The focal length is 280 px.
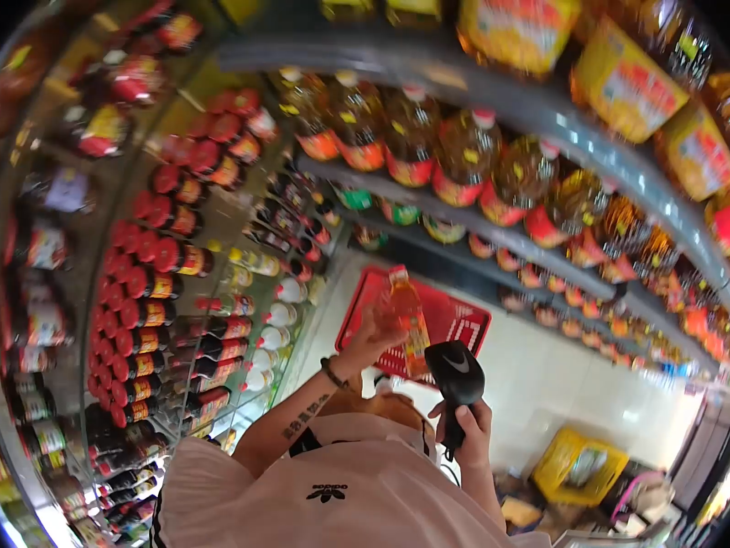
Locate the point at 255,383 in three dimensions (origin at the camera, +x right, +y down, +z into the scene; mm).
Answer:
(-455, 453, 1042)

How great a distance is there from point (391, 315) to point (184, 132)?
1.876 feet

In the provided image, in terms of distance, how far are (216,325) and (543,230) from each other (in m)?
0.81

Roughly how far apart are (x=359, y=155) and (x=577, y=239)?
0.51 m

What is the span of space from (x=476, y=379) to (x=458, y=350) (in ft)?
0.18

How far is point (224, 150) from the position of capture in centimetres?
45.8

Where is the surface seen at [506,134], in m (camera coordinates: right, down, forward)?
(0.219, -0.218, 0.356)

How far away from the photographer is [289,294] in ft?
3.39

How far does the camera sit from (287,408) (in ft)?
1.45

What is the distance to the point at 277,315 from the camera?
3.404 ft

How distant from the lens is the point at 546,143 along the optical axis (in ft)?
1.07

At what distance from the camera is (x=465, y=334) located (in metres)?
1.05

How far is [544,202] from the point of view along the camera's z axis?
463mm

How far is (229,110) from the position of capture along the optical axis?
0.45 m

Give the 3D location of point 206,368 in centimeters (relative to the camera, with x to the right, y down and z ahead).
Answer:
(-45.1, 26.4, 67.0)

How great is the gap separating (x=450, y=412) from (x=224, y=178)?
1.940ft

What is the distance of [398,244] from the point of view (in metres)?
1.35
